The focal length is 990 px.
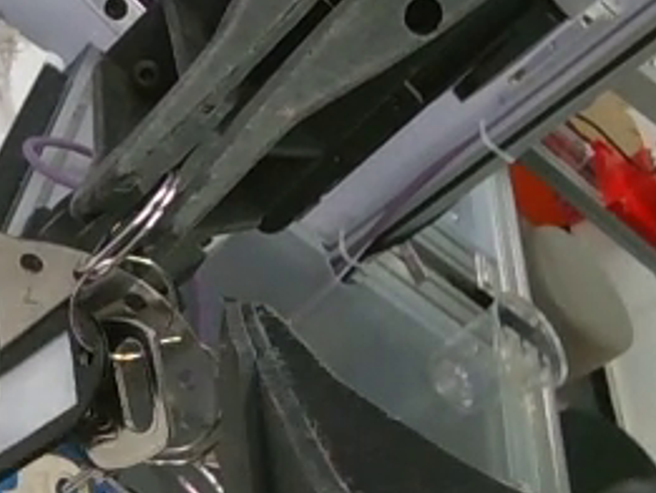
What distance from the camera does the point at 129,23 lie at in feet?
0.767

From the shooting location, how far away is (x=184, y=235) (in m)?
0.173

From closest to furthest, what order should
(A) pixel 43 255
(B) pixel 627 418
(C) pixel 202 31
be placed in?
(A) pixel 43 255 → (C) pixel 202 31 → (B) pixel 627 418

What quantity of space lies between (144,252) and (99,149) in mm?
37

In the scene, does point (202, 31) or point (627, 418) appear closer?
point (202, 31)

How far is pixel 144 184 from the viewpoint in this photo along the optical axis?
16.4 centimetres

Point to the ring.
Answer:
(157, 210)

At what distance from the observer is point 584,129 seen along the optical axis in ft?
5.058

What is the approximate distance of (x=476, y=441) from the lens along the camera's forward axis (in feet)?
3.022

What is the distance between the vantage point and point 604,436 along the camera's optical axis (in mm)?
1535

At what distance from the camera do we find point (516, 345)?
933mm

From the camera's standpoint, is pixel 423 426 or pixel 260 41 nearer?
pixel 260 41

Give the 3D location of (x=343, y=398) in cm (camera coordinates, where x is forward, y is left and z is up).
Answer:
(10.4, -0.1, -1.6)

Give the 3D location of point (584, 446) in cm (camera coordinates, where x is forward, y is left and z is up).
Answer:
(147.0, -34.9, -27.7)

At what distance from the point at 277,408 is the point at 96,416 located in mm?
77

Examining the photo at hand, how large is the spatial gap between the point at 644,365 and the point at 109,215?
315.7 centimetres

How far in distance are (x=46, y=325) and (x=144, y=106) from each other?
2.77 inches

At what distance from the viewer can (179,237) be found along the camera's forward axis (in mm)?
167
